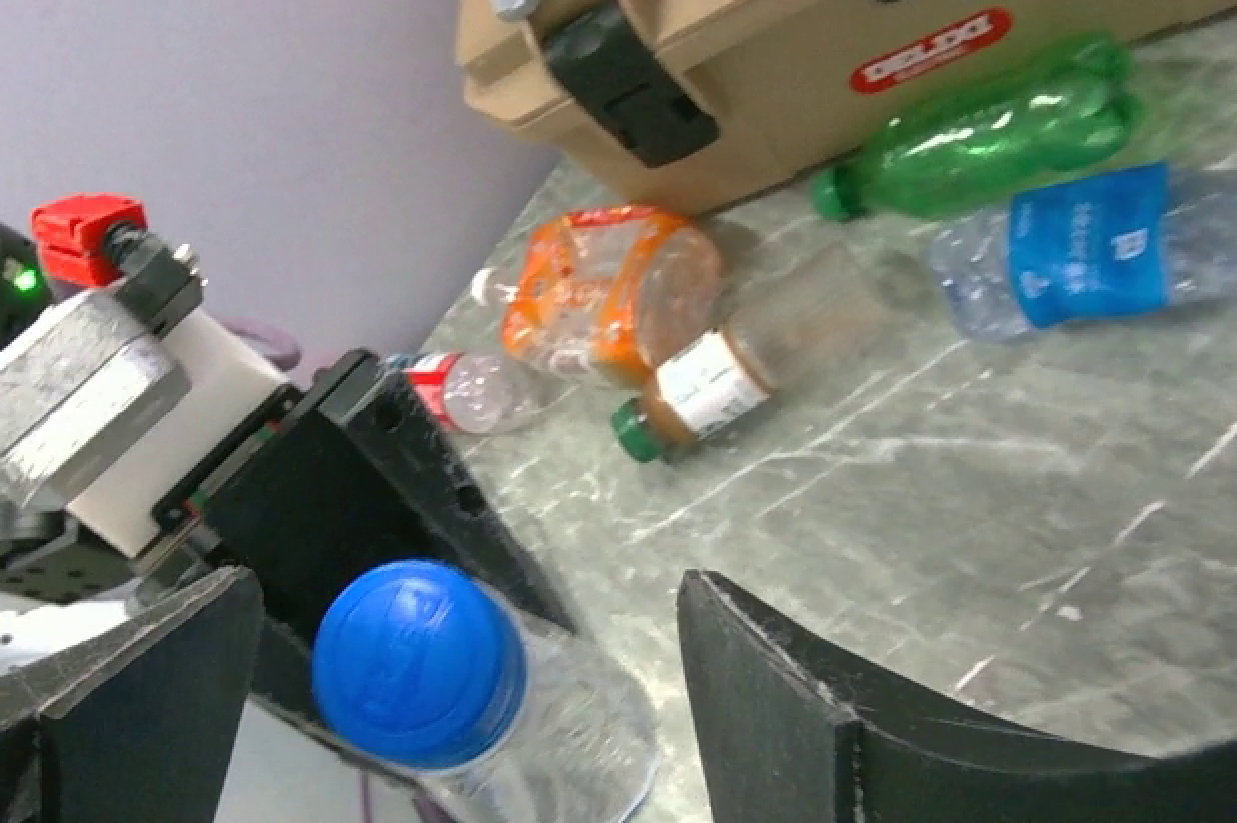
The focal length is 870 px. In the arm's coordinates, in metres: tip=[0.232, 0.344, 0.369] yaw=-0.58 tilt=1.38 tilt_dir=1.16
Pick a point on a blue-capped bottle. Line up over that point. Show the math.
Blue-capped bottle: pixel (1138, 240)
Where the gripper would land: (1019, 767)
Error right in the picture ≈ 0.108 m
Error up in the picture ≈ 0.212 m
Picture right, in the arm's axes = (cos(yaw), sin(yaw)) = (cos(-0.58), sin(-0.58)) = (0.836, -0.548)
Picture up, in the arm's axes = (-sin(yaw), cos(yaw)) = (0.548, 0.836)
Move = error right × picture right + error up × picture up = 0.108 × (0.836, -0.548) + 0.212 × (0.548, 0.836) = (0.206, 0.118) m
Goal = tip + move = (0.232, 0.344) + (0.206, 0.118) = (0.438, 0.462) m
Length of the move = √(0.206² + 0.118²) = 0.237 m
Lined up before moving (within 0.02 m)? 0.237 ≥ 0.02, so no
